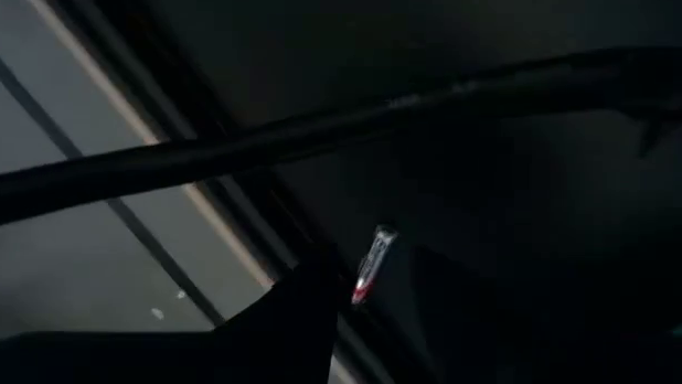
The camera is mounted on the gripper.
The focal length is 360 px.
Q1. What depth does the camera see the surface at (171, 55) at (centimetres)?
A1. 15.7 centimetres

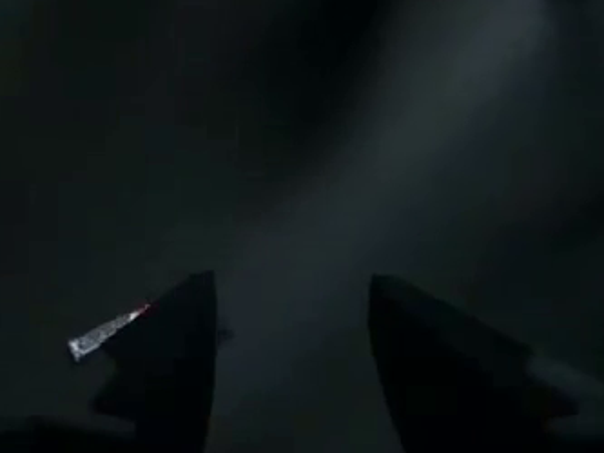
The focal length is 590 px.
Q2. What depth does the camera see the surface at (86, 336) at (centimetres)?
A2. 24.1 centimetres

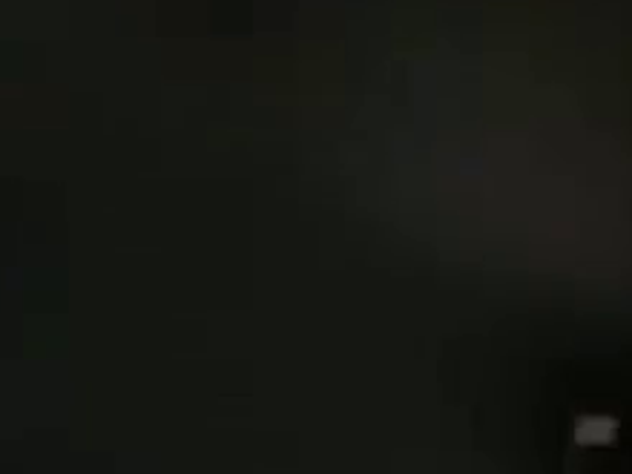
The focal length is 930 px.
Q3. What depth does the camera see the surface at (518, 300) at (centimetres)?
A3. 14.7 centimetres

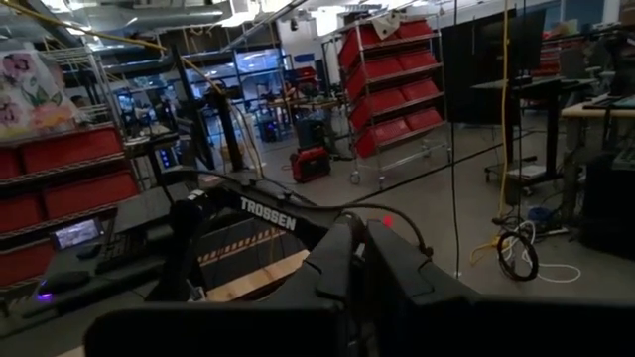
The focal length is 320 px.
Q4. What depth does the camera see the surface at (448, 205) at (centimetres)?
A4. 296.0 centimetres

